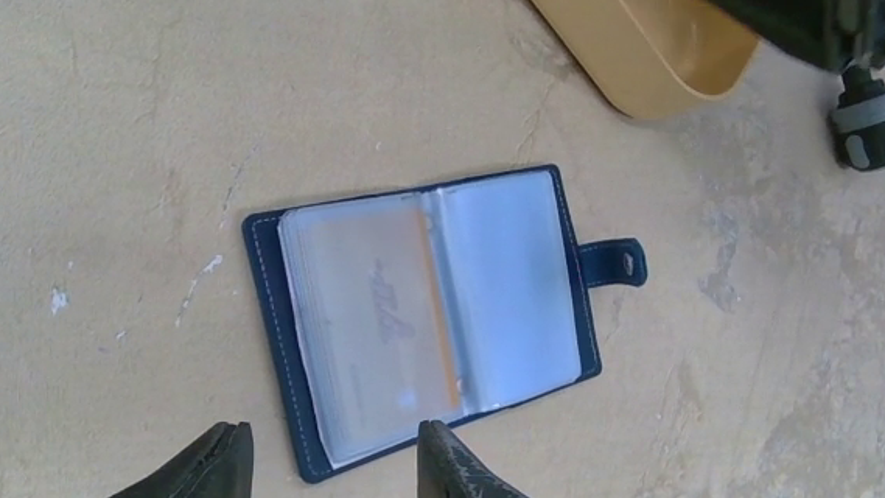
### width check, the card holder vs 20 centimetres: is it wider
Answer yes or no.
no

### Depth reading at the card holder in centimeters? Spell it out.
twenty-seven centimetres

